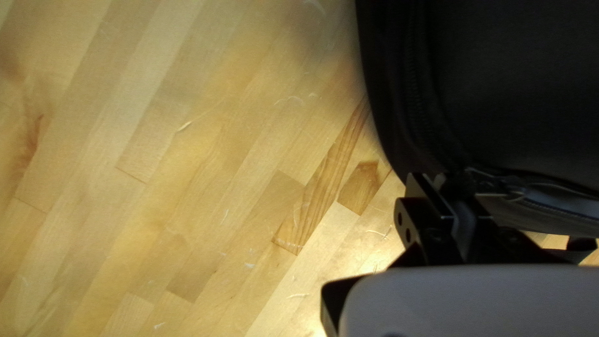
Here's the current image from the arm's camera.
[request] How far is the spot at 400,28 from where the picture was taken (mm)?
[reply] approx. 200mm
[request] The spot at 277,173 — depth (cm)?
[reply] approx. 27.3cm
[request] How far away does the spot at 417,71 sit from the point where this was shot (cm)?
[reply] approx. 18.9cm
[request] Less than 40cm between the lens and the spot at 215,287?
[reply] yes
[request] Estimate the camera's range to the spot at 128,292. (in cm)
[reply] approx. 28.5cm
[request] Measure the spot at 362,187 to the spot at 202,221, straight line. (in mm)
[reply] approx. 137mm
